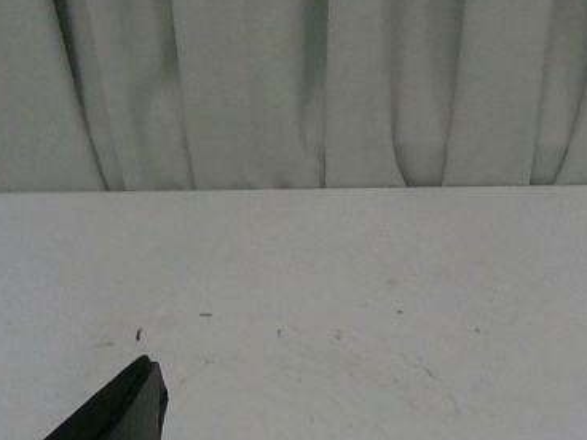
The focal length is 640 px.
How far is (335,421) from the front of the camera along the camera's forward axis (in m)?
0.428

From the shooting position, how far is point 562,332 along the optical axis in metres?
0.491

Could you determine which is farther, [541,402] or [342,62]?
[342,62]

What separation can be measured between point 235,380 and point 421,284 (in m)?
0.187

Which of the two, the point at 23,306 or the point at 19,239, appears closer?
the point at 23,306

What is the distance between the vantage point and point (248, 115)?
1.989ft

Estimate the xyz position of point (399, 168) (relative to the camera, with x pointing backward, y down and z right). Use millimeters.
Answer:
(-635, -52, 108)

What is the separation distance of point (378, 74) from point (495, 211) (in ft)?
0.661

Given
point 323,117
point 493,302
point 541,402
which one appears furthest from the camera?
point 323,117

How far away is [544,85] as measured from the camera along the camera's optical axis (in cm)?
58.1

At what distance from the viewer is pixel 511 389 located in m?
0.442

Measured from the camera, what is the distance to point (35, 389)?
0.471 m

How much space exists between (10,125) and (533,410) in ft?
1.756

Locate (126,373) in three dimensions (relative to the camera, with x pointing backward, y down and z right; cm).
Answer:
(-9.5, 2.3, -2.4)

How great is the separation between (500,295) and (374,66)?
229 mm

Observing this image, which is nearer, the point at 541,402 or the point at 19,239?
the point at 541,402

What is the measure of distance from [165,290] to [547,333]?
322 mm

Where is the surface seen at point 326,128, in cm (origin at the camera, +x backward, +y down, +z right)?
(-60.1, -8.7, 3.2)

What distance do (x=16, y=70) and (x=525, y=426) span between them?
0.529 m

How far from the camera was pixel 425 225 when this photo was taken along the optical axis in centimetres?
63.5

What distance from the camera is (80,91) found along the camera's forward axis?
612mm

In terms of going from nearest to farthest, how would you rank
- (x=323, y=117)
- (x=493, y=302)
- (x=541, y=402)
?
(x=541, y=402) → (x=493, y=302) → (x=323, y=117)

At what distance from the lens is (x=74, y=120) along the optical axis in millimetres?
621
